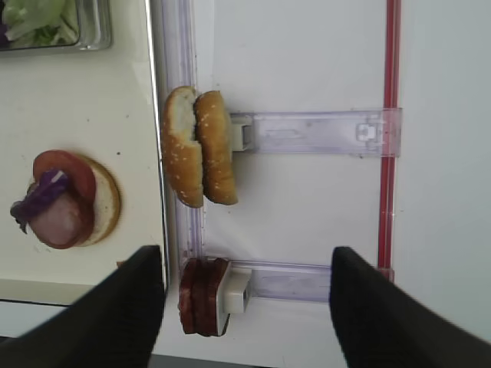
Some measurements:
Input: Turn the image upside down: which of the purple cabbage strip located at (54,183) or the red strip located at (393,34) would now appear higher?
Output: the purple cabbage strip
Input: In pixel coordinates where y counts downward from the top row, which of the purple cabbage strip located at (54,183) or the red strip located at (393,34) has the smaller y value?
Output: the red strip
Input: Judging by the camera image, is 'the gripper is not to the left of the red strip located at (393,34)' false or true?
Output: false
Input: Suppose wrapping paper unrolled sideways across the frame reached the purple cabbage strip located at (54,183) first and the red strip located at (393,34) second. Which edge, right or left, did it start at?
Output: left
